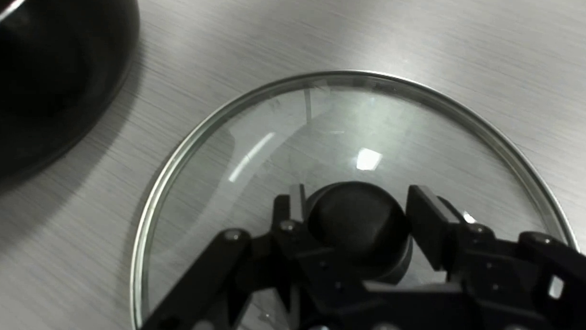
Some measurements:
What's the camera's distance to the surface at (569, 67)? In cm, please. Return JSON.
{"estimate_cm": 26.3}
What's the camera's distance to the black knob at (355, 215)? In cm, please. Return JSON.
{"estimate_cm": 16.1}
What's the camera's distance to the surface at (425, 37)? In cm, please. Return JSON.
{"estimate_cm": 28.1}
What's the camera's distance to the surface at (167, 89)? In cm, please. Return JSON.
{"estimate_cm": 27.7}
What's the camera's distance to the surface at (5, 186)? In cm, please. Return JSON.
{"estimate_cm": 24.7}
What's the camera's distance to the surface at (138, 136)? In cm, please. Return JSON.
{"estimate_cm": 26.2}
